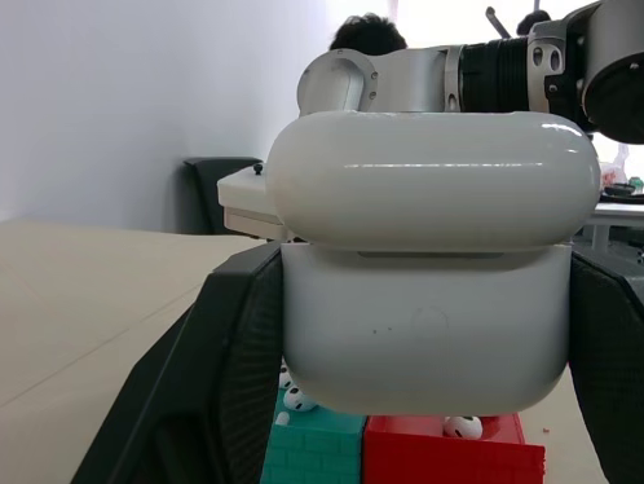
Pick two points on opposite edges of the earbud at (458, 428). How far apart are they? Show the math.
True size ~ 1.7 cm
Endpoints: (444, 428), (481, 428)
Apparent size = 481 - 444 = 37 px
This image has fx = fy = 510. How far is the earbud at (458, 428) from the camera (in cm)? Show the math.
Depth = focal length * true size / apparent size = 510 * 1.7 / 37 = 23.4 cm
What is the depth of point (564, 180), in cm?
7.7
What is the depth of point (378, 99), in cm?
31.2
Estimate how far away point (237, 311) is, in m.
0.07
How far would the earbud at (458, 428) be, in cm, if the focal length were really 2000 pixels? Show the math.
Depth = focal length * true size / apparent size = 2000 * 1.7 / 37 = 91.9 cm
